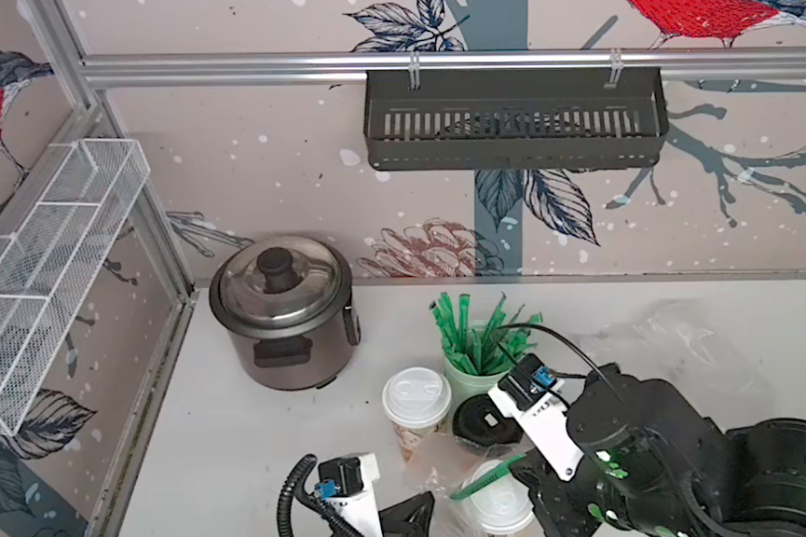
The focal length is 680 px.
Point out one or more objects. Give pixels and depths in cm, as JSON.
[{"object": "black hanging wire basket", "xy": [419, 118], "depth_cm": 96.1}, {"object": "silver rice cooker", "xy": [289, 318], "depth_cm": 94.5}]
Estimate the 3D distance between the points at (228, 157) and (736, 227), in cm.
87.3
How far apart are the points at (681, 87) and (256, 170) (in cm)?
67.7
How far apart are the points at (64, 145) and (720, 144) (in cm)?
96.2
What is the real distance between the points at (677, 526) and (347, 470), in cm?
29.0
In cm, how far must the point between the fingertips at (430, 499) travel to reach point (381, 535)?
10.7
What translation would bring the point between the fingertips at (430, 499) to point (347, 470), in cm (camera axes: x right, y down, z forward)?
-6.6, -5.2, -11.3
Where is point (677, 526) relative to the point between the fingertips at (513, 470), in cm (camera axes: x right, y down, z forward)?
9.4, 0.1, -17.9
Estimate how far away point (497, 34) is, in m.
0.947
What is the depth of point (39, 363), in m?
0.727
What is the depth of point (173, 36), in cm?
93.4
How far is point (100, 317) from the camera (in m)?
1.035
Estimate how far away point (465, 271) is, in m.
1.278
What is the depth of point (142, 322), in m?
1.194
